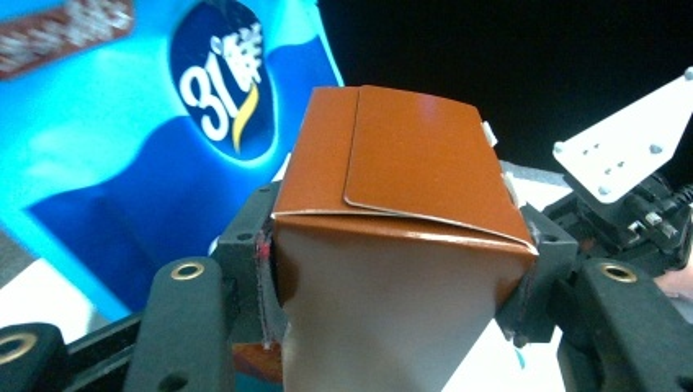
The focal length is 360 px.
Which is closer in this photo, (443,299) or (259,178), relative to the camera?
(443,299)

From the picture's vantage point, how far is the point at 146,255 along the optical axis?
0.110m

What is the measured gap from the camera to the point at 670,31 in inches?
20.46

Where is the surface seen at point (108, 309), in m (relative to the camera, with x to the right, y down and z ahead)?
(-0.070, 0.033, 0.104)

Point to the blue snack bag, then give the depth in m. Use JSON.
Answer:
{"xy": [123, 147], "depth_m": 0.100}

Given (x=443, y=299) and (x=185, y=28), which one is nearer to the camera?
(x=443, y=299)

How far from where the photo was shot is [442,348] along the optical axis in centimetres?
9.5

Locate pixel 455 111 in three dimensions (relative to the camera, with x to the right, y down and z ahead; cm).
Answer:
(3.9, -3.0, 12.8)

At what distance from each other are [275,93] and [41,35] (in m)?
0.097

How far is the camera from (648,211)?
0.753 ft

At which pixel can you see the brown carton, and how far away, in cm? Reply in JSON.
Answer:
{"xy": [401, 203], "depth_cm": 7.7}

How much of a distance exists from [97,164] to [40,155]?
0.012 metres

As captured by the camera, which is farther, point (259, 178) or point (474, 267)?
point (259, 178)

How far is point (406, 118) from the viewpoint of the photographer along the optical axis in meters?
0.113

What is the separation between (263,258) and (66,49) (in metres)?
0.070

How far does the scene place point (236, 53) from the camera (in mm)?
144

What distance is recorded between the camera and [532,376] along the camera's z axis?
0.249 metres

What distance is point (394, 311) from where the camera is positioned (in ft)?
0.283
